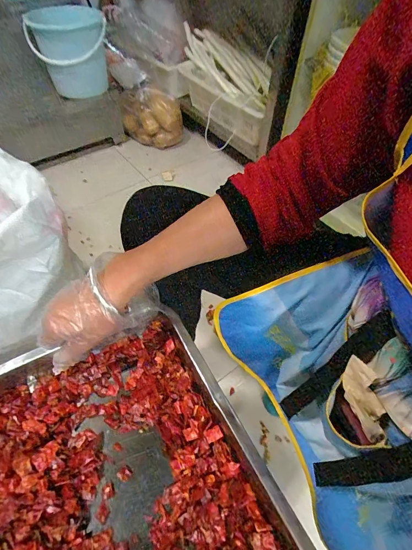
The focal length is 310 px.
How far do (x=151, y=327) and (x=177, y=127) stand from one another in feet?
3.762

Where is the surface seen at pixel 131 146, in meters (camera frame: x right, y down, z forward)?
(-0.317, -0.551, 1.329)

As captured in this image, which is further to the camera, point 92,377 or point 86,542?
point 92,377

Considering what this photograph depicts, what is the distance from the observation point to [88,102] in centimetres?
111.5

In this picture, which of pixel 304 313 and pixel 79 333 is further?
pixel 304 313

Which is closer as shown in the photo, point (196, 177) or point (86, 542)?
point (86, 542)

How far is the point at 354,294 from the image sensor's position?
1.326 ft

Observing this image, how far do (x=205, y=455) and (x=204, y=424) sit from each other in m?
0.030

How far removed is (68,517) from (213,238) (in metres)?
0.308

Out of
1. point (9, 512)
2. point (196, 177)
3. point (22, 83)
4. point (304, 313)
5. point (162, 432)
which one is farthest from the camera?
point (196, 177)

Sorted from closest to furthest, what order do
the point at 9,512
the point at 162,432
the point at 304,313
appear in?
the point at 9,512 < the point at 162,432 < the point at 304,313

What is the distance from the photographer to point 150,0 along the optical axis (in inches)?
46.74

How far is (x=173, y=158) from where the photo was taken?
1.283m

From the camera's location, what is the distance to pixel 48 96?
1.021m

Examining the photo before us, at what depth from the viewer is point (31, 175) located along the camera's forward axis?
0.497 m

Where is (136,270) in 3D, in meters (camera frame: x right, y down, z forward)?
(-0.074, -0.005, 0.334)

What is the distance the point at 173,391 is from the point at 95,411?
0.092m

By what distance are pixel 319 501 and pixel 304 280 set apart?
13.40 inches

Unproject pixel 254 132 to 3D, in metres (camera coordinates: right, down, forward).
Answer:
(0.170, -0.497, 1.084)

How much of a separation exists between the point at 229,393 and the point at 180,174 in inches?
33.98

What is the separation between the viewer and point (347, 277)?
407 millimetres

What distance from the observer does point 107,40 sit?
127.7cm

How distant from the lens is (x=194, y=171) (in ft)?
4.136
